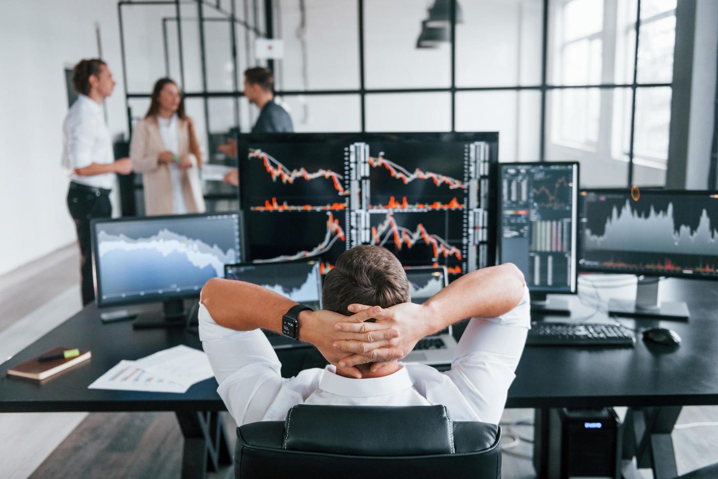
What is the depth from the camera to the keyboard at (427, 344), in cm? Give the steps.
Edge pixels: (413, 347), (445, 345)
True size across the view: about 9.2 cm
Size in the image = sqrt((445 - 413)^2 + (347 - 345)^2) = 32 px
Focal length: about 630 px
Depth = focal length * true size / size in the image = 630 * 9.2 / 32 = 181.1 cm
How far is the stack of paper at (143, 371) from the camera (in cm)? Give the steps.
Edge pixels: (88, 387), (206, 355)
True size across the view: about 32.7 cm
Size in the image = sqrt((206 - 88)^2 + (387 - 355)^2) = 122 px
Depth = focal length * true size / size in the image = 630 * 32.7 / 122 = 168.9 cm
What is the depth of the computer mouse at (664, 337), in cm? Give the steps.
Edge pixels: (642, 333), (681, 340)
True size across the view: about 11.3 cm
Size in the image = sqrt((681 - 642)^2 + (340 - 333)^2) = 40 px
Depth = focal length * true size / size in the image = 630 * 11.3 / 40 = 178.0 cm
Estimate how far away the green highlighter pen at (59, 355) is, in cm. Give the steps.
Edge pixels: (38, 356), (80, 352)
True size across the view: about 11.5 cm
Size in the image = sqrt((80 - 38)^2 + (356 - 352)^2) = 42 px
Depth = focal length * true size / size in the image = 630 * 11.5 / 42 = 172.5 cm
